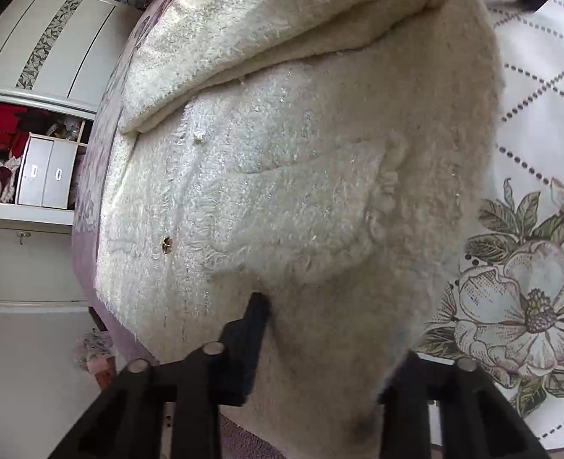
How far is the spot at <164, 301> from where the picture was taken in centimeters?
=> 22 centimeters
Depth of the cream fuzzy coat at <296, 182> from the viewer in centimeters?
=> 14 centimeters
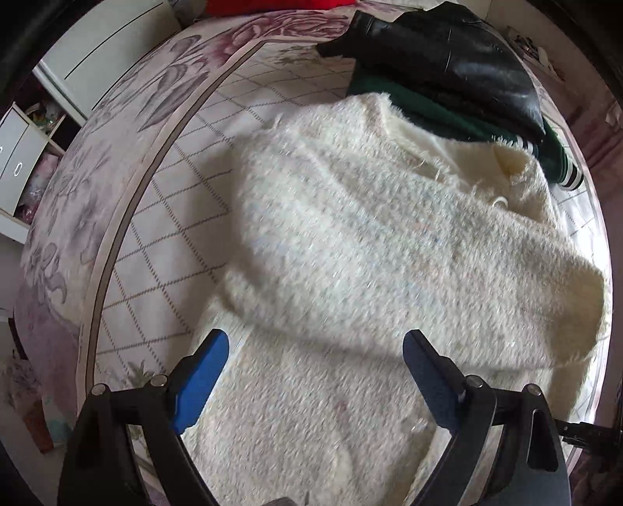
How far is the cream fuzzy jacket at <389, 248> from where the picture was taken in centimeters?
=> 18 centimeters
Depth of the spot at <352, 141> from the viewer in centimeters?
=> 21 centimeters
